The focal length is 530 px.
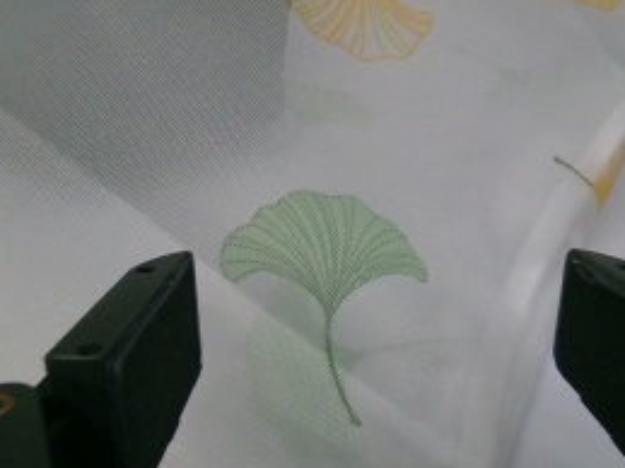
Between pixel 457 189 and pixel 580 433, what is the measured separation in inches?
3.34

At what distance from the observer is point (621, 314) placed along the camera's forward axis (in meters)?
0.079

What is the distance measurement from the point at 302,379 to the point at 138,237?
69 mm

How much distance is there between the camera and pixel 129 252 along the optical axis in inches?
6.39

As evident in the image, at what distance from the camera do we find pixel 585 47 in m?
0.196

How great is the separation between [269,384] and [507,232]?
96 mm

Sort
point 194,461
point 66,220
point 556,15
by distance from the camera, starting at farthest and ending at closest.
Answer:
point 556,15
point 66,220
point 194,461

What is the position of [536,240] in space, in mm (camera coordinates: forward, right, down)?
(175, 76, 2)

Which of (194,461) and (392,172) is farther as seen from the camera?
(392,172)

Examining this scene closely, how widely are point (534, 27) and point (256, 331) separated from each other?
15.1cm

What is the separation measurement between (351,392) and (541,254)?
8.2 cm

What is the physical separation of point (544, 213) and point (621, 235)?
5.0 centimetres

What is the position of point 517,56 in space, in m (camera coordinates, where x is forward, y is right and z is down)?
(0.191, 0.076, -0.065)

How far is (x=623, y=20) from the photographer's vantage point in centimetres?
20.1

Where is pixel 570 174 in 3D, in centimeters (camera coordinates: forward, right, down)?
(18.4, 9.3, -2.1)

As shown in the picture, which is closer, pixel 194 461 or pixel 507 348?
pixel 194 461

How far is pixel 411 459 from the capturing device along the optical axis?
0.429ft

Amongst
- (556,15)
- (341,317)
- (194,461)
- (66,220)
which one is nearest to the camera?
(194,461)

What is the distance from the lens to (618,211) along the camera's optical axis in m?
0.213

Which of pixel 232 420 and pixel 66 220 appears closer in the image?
pixel 232 420

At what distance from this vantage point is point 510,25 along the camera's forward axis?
19.1cm

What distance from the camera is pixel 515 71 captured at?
19.1cm

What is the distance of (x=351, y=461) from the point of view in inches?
5.07
